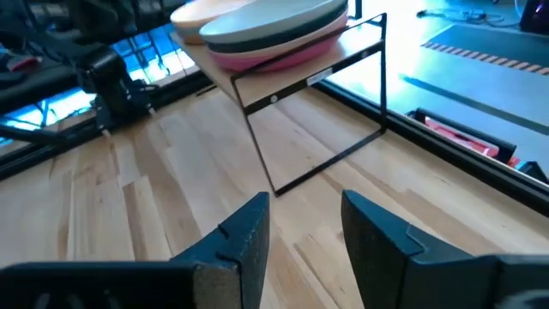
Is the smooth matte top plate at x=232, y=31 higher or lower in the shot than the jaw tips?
Higher

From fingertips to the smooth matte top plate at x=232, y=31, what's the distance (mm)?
About 250 mm

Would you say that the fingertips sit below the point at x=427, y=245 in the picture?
No

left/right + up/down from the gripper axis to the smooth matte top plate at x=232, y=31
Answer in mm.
Left by 63 mm and up by 75 mm

